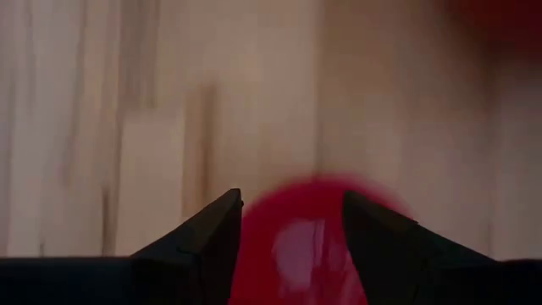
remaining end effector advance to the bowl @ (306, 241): 6 centimetres.
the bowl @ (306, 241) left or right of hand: Right.
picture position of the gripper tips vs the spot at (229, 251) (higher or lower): Higher.
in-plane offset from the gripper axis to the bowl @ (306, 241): 1 centimetre right, 6 centimetres down.
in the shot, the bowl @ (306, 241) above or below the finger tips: Below.
